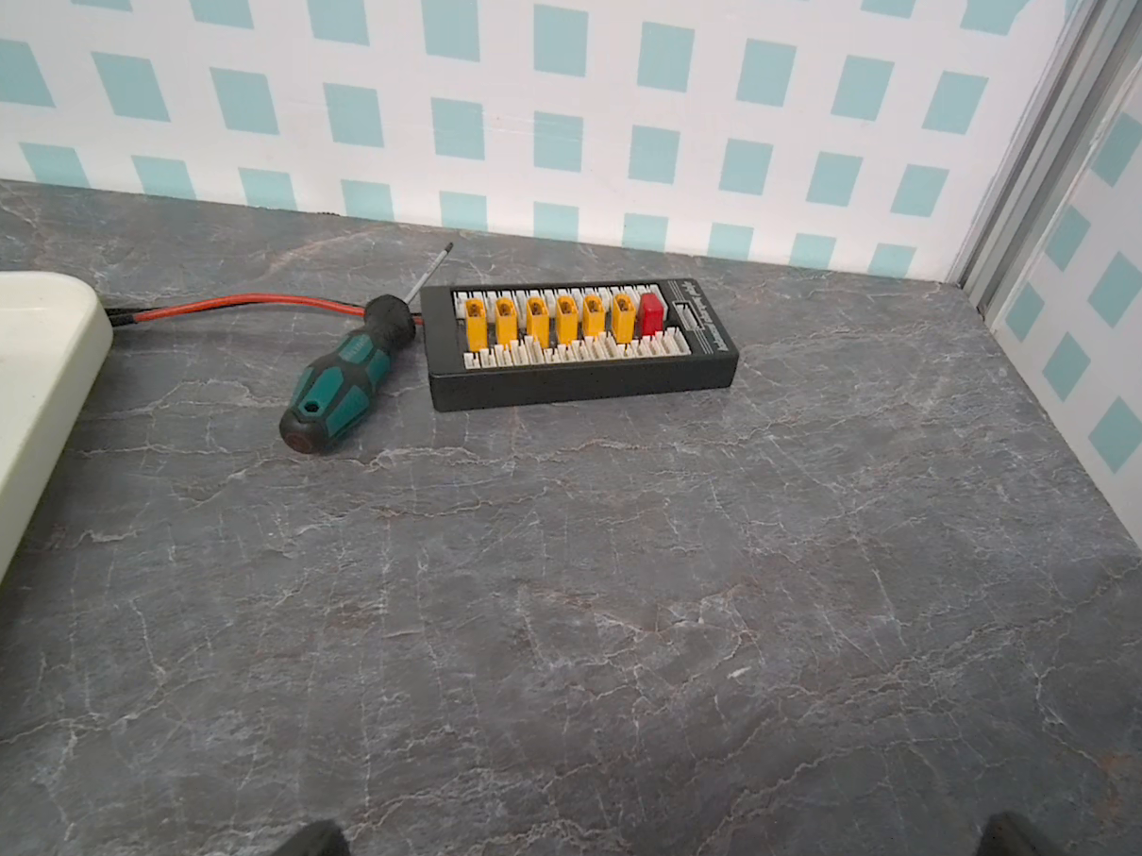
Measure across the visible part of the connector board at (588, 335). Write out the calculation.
True size: about 14.5 cm
Edge pixels: (426, 349), (721, 324)
Size in pixels = sqrt((721 - 426)^2 + (349 - 324)^2) = 296 px
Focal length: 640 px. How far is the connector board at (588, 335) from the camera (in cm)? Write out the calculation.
Depth = focal length * true size / size in pixels = 640 * 14.5 / 296 = 31.4 cm
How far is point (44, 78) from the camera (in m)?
0.37
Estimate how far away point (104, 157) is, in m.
0.40
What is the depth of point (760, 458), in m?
0.29
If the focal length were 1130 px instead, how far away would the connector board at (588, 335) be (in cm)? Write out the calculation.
Depth = focal length * true size / size in pixels = 1130 * 14.5 / 296 = 55.4 cm
